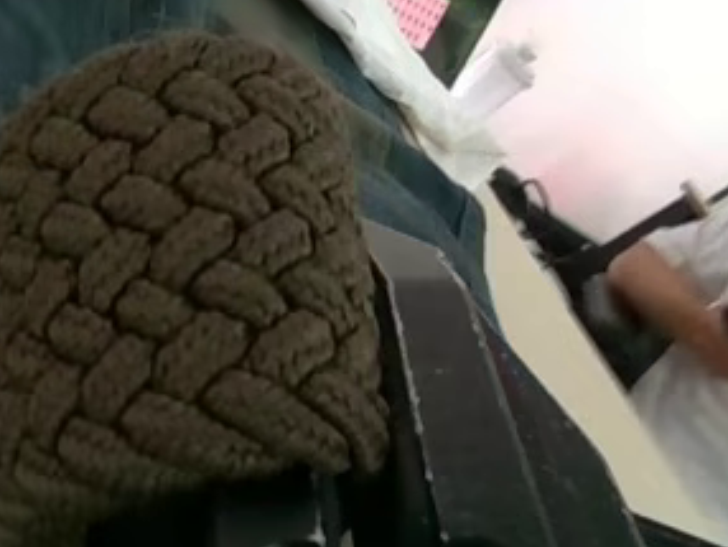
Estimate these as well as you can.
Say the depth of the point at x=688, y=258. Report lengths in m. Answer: 1.311 m from the camera.
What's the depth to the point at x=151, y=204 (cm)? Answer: Maybe 6.6 cm.
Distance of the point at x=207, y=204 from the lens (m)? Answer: Roughly 0.066 m.
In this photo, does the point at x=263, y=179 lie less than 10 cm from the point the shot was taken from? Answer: yes
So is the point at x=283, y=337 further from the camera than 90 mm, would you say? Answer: no
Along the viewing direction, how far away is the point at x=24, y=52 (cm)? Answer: Approximately 27.2 cm.
